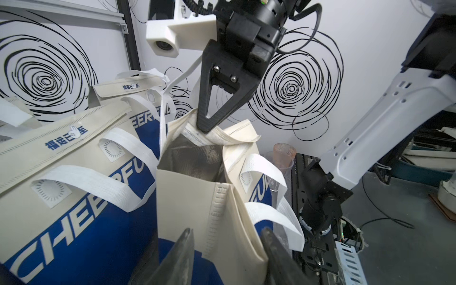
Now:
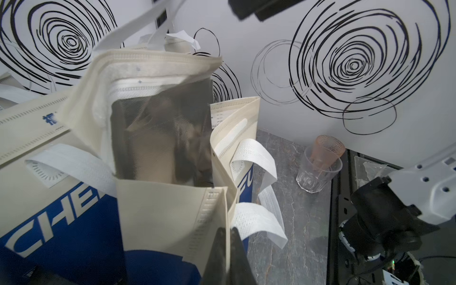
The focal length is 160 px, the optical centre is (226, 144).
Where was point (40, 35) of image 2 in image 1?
[15, 77]
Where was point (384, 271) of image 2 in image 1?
[336, 242]
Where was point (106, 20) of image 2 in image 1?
[81, 62]
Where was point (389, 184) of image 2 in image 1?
[319, 163]
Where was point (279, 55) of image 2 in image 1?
hidden
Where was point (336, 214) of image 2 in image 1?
[296, 203]
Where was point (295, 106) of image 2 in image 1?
[256, 123]
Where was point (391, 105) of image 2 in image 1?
[323, 115]
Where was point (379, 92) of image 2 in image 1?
[313, 107]
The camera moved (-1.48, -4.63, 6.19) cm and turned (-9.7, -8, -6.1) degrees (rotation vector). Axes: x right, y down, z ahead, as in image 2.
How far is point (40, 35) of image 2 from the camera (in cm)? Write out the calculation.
Match in image 1: (15, 77)
Lens distortion: small, but non-square pixels can throw off triangulation
Depth by eye ≈ 39.1 cm
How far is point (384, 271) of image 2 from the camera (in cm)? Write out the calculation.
Match in image 1: (336, 242)
Lens distortion: small, but non-square pixels can throw off triangulation
Depth by eye ≈ 29.8 cm
